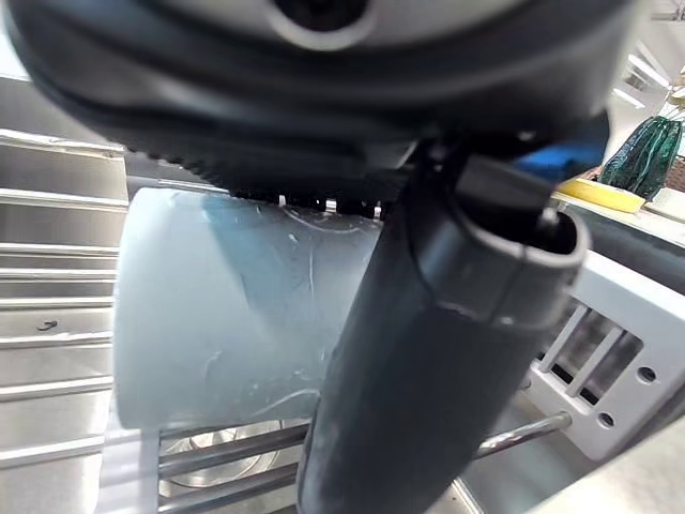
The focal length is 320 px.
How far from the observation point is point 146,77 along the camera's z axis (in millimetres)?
48

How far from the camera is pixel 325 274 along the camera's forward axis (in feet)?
0.301

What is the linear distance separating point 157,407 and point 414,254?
0.076m

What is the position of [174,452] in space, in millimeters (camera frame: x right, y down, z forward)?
(-56, 55, 99)

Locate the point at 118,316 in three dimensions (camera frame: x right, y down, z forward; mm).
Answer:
(-57, 11, 77)

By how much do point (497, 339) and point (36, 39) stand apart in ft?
0.281

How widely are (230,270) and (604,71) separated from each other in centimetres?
8.7

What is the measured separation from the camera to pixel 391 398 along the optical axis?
68 millimetres

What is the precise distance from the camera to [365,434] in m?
0.075

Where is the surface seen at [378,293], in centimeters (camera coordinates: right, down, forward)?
(0.4, 0.5, 6.5)

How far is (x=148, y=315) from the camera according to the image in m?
0.080

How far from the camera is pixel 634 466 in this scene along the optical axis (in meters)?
0.104

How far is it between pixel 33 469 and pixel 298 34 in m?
0.209

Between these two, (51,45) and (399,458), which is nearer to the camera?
(51,45)

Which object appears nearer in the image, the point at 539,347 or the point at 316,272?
the point at 539,347

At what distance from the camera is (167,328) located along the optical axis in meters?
0.081

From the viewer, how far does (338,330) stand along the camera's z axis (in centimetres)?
8.9

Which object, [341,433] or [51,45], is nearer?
[51,45]

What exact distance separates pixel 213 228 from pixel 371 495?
8.1cm

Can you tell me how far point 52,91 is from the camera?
0.051 metres
